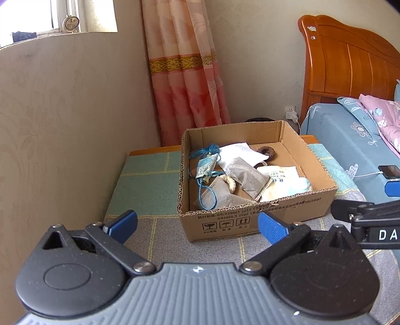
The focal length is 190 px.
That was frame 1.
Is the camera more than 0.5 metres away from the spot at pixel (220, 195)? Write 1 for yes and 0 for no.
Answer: 0
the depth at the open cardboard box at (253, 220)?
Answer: 0.255 metres
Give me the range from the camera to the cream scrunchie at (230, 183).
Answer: 0.337 metres
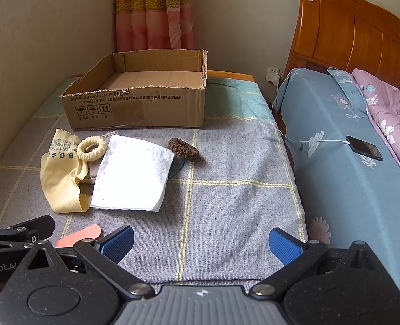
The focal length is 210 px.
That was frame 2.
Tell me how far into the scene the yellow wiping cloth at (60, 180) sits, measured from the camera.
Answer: 0.258 metres
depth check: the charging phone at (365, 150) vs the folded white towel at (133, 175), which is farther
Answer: The charging phone
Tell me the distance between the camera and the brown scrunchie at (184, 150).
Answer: 0.282 metres
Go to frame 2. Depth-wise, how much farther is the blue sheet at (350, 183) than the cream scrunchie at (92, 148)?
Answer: 0.216 metres
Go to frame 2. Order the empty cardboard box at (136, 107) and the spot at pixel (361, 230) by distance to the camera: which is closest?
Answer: The empty cardboard box at (136, 107)
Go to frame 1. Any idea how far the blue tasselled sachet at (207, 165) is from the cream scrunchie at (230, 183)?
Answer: 0.055 metres
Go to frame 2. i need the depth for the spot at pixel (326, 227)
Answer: 0.571 metres
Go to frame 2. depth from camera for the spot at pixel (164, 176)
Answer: 0.254 metres
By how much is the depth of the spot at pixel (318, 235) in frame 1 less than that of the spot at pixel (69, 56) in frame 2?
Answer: 0.429 metres
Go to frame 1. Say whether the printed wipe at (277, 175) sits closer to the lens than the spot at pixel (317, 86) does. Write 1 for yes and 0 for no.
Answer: 1
